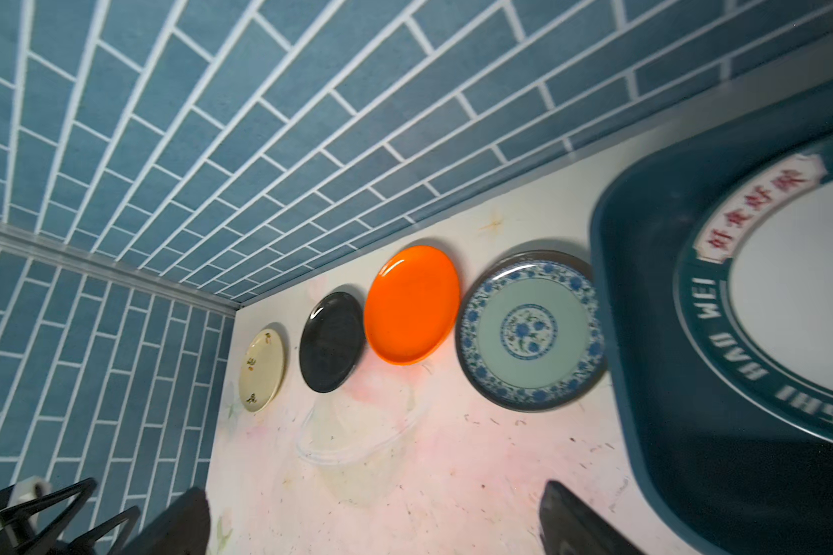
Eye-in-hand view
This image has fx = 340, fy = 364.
Of the two objects the teal-patterned plate near (528, 325) and the black plate near (332, 337), the closer one to the fingertips is the teal-patterned plate.
As viewed by the camera, the gripper fingers sit, relative to the orange plate near (412, 304), on the left.
